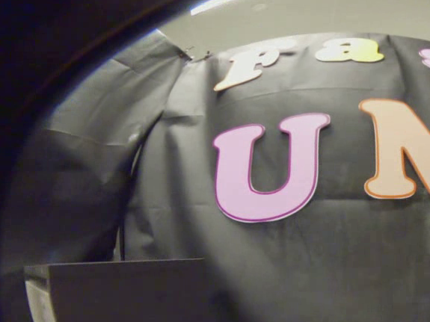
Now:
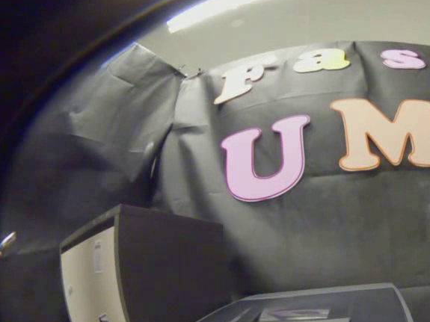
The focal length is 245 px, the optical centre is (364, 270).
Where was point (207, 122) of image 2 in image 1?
[203, 111]
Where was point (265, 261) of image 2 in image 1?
[258, 301]
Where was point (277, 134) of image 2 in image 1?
[286, 135]
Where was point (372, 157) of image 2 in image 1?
[407, 181]
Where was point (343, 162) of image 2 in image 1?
[369, 185]
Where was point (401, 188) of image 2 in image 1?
out of view
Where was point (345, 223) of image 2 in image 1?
[363, 265]
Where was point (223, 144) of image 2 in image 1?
[217, 141]
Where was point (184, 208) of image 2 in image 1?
[162, 221]
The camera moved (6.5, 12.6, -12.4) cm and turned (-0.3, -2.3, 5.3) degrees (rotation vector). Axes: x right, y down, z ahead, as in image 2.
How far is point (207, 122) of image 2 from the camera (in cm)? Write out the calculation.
In image 1: (203, 111)
Lens distortion: too large to triangulate
Depth by eye ≈ 59.2 cm
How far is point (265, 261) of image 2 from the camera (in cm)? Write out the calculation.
In image 1: (258, 301)
Lens distortion: too large to triangulate
Depth by eye ≈ 64.1 cm
